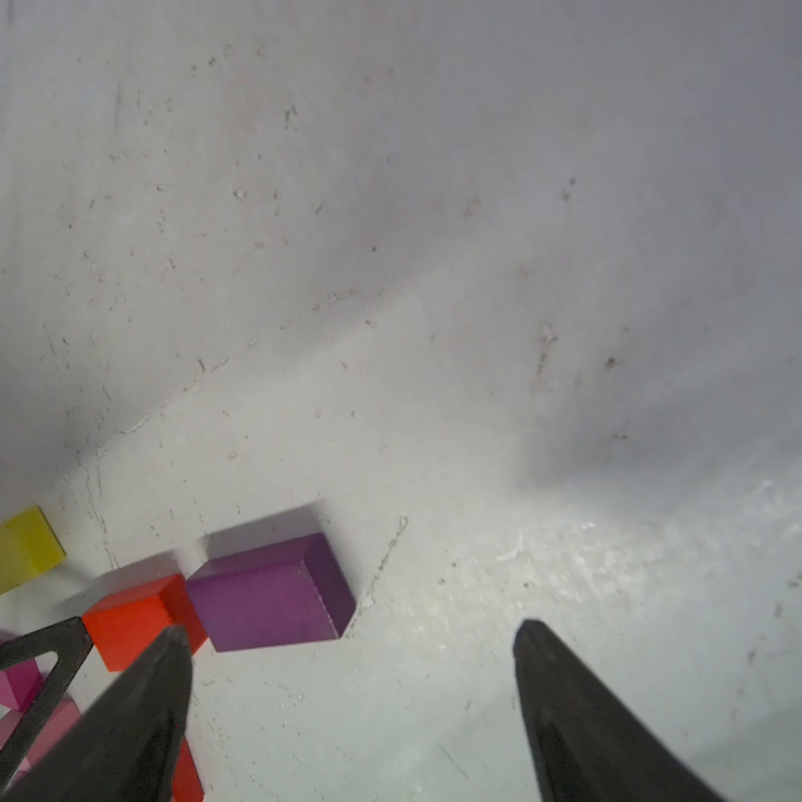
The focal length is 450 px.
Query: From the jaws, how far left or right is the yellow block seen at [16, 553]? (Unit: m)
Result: left: 0.161 m
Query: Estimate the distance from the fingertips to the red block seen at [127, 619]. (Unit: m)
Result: roughly 0.138 m
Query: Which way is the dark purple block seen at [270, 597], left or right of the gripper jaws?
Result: left
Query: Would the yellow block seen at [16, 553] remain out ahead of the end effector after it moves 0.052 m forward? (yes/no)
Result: yes
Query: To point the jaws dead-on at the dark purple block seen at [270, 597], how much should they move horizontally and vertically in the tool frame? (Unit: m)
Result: left: 0.027 m, down: 0.036 m
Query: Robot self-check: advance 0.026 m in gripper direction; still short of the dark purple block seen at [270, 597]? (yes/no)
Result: yes
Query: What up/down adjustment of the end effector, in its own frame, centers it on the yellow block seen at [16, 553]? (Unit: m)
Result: down: 0.072 m
